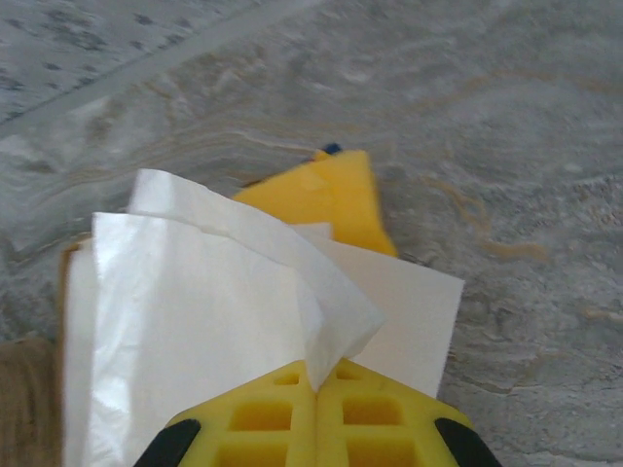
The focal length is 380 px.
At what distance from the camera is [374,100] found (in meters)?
0.234

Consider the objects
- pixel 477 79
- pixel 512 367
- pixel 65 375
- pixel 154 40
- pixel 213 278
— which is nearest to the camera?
pixel 213 278

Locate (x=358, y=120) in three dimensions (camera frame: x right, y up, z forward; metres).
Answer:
(0.029, 0.071, 0.237)

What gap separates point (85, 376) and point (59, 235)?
16.1cm

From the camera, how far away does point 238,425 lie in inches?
2.71

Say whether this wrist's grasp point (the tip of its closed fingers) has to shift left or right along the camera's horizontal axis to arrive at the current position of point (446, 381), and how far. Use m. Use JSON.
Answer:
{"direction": "right", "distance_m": 0.069}

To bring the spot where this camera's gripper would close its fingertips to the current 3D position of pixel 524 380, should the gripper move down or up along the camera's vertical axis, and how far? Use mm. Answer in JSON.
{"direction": "down", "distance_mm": 37}

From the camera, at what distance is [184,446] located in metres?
0.056

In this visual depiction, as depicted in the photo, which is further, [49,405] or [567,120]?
[49,405]

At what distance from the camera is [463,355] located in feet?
0.646

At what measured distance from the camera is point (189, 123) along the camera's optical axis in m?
0.294

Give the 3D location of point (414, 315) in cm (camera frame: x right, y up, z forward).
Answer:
(3.8, -3.1, 14.4)

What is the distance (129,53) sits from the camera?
0.342 m

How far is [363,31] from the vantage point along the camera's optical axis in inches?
9.56

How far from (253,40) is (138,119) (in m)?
0.119

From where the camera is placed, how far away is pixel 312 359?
0.266 feet

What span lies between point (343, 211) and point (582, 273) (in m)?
0.124

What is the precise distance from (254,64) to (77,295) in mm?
199

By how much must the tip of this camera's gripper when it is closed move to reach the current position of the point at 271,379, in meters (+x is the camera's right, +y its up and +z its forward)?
(-0.010, 0.005, -0.014)

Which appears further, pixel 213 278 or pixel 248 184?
pixel 248 184

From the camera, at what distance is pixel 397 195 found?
0.725ft

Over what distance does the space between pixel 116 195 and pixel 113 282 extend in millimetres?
133

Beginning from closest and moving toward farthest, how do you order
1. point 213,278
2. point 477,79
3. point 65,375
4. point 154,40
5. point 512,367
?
point 213,278
point 512,367
point 477,79
point 65,375
point 154,40

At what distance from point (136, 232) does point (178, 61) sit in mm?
180

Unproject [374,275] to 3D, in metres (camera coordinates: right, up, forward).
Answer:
(0.023, -0.016, 0.145)

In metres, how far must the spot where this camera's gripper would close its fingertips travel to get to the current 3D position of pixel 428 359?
0.067

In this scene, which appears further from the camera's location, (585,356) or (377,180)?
(377,180)
